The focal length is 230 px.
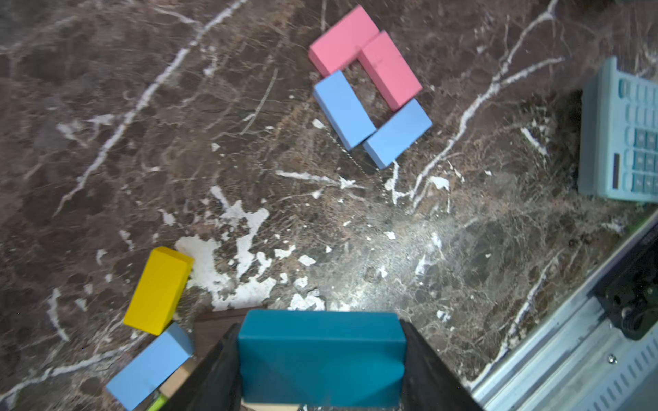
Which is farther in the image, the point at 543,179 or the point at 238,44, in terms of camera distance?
the point at 543,179

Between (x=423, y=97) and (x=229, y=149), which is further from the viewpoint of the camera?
(x=423, y=97)

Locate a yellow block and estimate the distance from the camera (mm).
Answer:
(158, 289), 188 mm

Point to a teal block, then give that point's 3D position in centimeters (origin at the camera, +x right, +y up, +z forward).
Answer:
(322, 356), at (0.0, -5.0, 8.0)

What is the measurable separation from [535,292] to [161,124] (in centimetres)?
40.5

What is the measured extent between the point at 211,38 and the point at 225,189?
12.7cm

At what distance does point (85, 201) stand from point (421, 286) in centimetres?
31.4

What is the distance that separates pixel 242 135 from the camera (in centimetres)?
21.0

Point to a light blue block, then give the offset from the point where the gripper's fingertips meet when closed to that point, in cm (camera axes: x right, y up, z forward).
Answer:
[149,366], offset (-14.1, -7.4, 9.2)

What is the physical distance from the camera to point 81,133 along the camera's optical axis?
0.637ft

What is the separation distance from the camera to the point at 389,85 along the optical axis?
8.33 inches

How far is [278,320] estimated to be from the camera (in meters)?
0.086

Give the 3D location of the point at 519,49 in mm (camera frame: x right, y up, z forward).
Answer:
(210, 155, 244)

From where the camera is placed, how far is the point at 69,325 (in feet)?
0.635

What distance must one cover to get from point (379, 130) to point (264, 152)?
0.108m

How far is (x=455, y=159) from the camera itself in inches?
9.29

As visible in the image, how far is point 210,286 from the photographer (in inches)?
8.17

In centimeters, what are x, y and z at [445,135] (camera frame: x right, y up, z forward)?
(12.5, 6.6, 23.4)

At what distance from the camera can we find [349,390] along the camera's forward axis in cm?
8.4

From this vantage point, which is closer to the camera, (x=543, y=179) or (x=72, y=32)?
(x=72, y=32)
